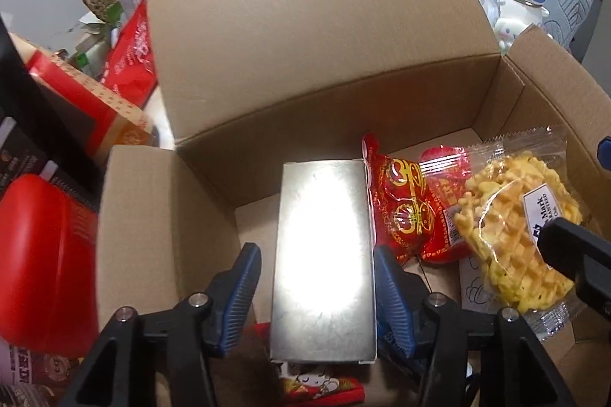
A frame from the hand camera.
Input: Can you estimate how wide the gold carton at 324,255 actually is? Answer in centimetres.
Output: 4.4 cm, roughly.
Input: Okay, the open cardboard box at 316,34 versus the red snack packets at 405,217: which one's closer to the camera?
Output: Should be the open cardboard box.
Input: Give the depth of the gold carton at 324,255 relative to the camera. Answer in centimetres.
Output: 11.2 cm or so.
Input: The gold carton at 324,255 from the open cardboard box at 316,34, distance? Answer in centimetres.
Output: About 11.5 cm.
